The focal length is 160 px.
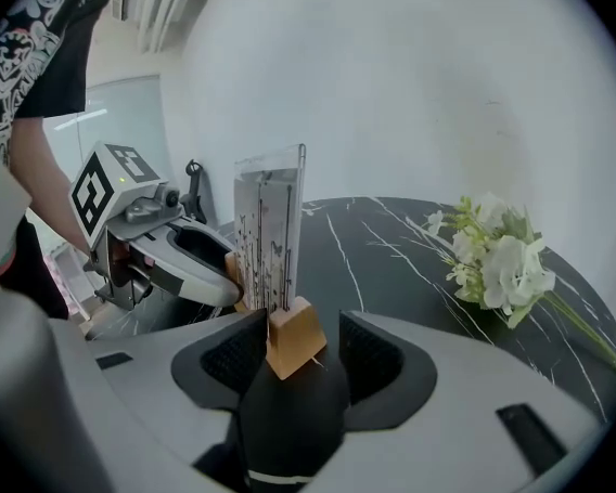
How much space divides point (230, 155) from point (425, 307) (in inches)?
50.21

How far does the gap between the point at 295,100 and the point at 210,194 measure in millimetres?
1329

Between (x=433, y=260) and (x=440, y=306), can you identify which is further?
(x=433, y=260)

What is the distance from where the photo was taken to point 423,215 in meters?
0.328

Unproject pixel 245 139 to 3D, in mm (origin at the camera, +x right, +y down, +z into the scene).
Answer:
(-367, -632, 810)

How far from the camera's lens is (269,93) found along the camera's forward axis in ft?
1.863

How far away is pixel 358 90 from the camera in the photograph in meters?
0.371

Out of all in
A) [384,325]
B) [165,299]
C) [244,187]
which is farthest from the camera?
[165,299]

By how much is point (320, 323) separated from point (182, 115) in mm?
2529

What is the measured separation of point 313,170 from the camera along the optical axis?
623 mm

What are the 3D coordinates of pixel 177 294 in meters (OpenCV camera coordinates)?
(-0.103, 0.040, 0.107)

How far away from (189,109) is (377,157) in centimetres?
203.5

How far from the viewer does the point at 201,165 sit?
1372mm

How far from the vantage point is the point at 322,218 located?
37.2cm

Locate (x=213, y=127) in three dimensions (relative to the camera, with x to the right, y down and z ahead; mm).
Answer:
(-746, -931, 978)

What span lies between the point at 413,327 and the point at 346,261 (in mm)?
140

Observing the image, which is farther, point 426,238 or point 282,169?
point 426,238

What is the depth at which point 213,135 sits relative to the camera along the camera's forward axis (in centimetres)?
102.5

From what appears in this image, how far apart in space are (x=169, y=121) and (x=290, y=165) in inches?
105.83

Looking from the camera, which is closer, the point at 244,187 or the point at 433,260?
the point at 244,187

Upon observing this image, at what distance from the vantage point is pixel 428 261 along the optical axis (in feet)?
0.632

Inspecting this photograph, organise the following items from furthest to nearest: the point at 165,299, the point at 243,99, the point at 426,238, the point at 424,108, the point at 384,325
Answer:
the point at 243,99 → the point at 424,108 → the point at 426,238 → the point at 165,299 → the point at 384,325

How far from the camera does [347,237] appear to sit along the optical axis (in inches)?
10.94
